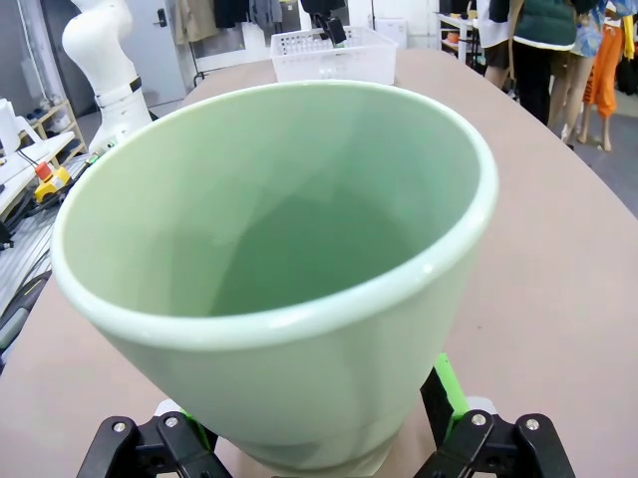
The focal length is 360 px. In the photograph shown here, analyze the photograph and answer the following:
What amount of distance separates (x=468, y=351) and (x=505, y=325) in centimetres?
3.4

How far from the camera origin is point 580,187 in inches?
12.01

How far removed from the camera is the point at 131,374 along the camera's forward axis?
207 mm

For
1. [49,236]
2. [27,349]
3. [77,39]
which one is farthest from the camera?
[49,236]

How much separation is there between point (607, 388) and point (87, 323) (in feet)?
1.218

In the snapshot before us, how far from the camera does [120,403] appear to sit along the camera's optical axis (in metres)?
0.191

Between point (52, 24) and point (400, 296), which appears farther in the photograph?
point (52, 24)

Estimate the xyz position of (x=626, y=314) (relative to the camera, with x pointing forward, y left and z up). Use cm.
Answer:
(19.2, -21.9, -4.7)

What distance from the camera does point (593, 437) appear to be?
140 mm

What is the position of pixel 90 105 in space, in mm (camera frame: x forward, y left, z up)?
(4019, 3237, 2008)

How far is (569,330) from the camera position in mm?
195

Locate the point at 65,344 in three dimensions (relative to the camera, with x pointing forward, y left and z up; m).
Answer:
(0.227, 0.203, -0.075)

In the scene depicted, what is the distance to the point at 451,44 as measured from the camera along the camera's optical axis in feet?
7.943

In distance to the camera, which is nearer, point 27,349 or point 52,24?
point 27,349

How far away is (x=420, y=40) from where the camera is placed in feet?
10.873

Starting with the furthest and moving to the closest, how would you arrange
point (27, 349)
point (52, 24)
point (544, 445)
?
1. point (52, 24)
2. point (27, 349)
3. point (544, 445)

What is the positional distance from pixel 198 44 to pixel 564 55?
3.454m

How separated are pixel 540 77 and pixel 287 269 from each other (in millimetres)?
1878

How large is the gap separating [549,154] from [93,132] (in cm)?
404.6

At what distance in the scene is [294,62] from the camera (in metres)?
0.506

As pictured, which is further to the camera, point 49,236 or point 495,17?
point 495,17

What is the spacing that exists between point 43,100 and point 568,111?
13.134 ft

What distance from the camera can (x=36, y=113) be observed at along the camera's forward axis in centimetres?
223.2
